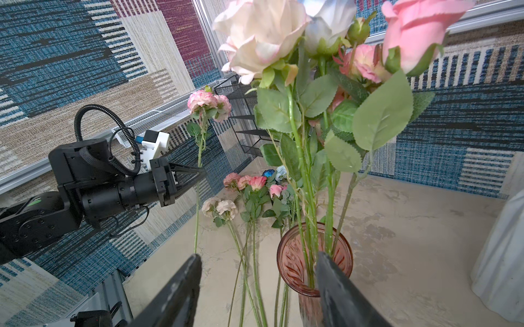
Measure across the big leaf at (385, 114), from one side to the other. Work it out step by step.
Actual size ≈ 4.5 cm
Opposite edges: (369, 95), (400, 131)
Size in the image = √((400 − 369)² + (131 − 95)²) = 48 px
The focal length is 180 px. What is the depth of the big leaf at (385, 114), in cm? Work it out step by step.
Depth = focal length × actual size ÷ size in the image = 180 × 4.5 ÷ 48 = 16.9 cm
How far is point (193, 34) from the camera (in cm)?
73.3
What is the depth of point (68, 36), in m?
0.50
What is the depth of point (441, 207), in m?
0.46
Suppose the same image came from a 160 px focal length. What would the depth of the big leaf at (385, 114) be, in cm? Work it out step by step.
Depth = focal length × actual size ÷ size in the image = 160 × 4.5 ÷ 48 = 15.0 cm
